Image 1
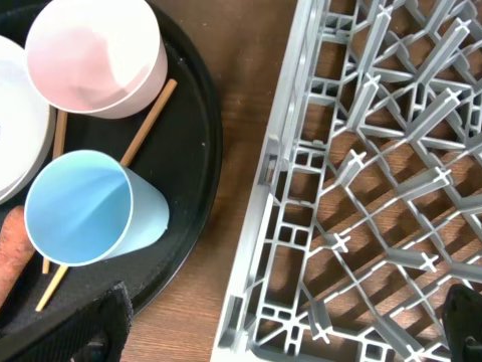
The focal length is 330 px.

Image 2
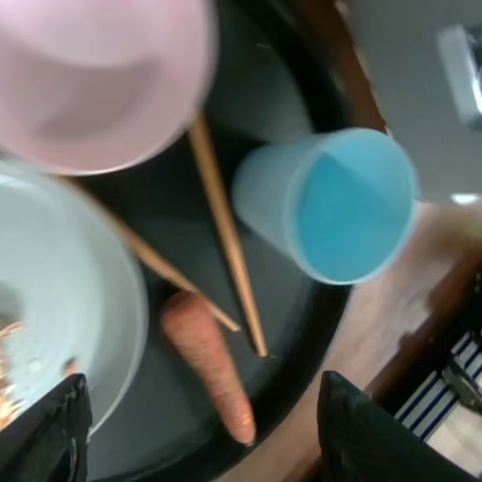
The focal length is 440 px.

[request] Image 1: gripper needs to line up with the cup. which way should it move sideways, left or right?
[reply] left
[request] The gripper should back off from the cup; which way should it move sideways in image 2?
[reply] left
